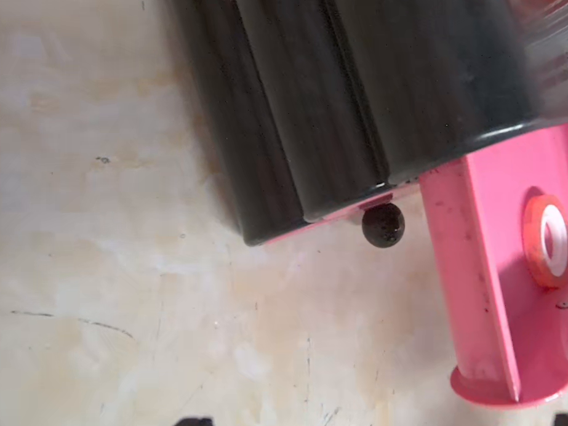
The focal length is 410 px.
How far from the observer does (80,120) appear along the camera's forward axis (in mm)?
233

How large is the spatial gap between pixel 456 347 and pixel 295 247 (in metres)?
0.141

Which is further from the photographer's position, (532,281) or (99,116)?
(99,116)

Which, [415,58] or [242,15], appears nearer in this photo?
[415,58]

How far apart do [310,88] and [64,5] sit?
0.146 m

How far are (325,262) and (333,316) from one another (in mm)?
34

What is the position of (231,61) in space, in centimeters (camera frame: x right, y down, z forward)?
(-2.4, -7.3, 22.2)

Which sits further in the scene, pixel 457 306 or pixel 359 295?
pixel 359 295

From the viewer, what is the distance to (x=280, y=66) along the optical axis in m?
0.188

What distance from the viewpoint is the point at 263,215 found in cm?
22.9

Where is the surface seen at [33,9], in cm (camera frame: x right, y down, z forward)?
(-11.8, -9.4, 23.5)

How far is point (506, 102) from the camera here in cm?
11.9

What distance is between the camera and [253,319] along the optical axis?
252 mm

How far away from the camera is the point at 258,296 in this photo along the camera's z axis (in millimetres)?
258

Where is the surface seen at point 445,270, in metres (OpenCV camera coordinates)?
(0.062, 0.021, 0.148)

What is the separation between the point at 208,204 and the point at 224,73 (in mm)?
71

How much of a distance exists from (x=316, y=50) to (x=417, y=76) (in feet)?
0.189

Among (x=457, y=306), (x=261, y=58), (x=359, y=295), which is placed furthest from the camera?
(x=359, y=295)

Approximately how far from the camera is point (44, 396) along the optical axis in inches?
7.85

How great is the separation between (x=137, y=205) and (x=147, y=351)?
0.068 meters

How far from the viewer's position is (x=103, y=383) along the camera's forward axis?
21.1cm

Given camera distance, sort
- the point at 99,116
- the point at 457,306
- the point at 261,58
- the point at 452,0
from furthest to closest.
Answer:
1. the point at 99,116
2. the point at 261,58
3. the point at 457,306
4. the point at 452,0

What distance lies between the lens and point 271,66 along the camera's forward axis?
0.628 ft
